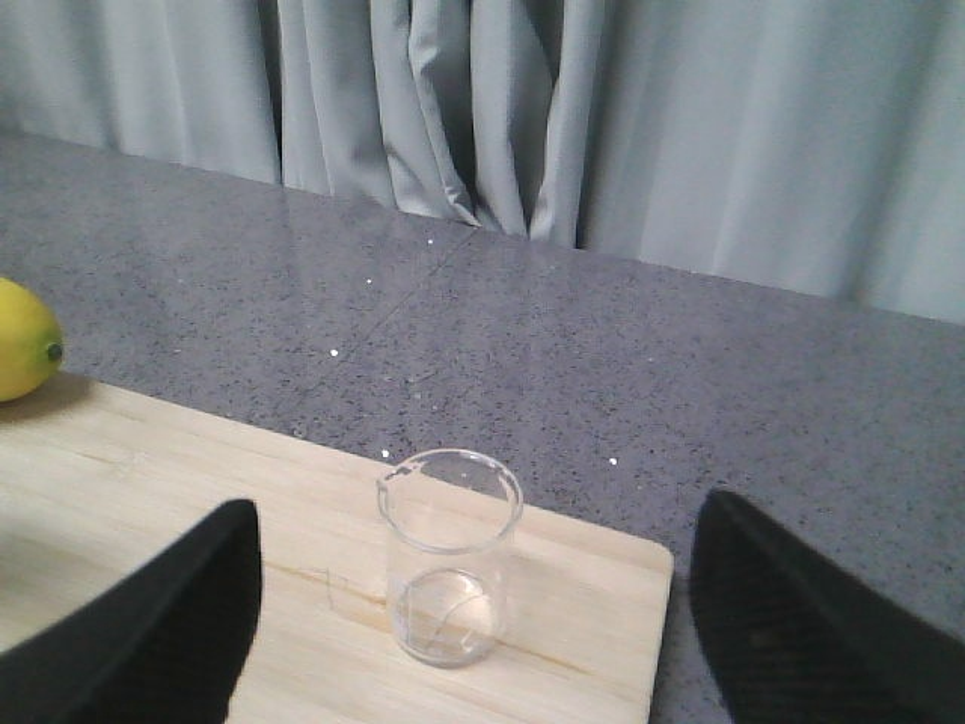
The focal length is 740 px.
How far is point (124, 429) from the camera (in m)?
0.359
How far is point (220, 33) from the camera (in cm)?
64.1
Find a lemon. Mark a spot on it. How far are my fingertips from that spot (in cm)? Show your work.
Where the fingertips would meet: at (492, 546), depth ≈ 11.7 cm
Lemon: at (32, 340), depth ≈ 34.8 cm
Ahead = object depth − fingertip depth = 34.8 − 11.7 = 23.1 cm
Right of the fingertips ≈ -21.3 cm
Down from the fingertips ≈ -3.4 cm
Distance = √(ahead² + right² + down²) = √(23.1² + (-21.3)² + (-3.4)²) = 31.6 cm
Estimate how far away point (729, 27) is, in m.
0.515
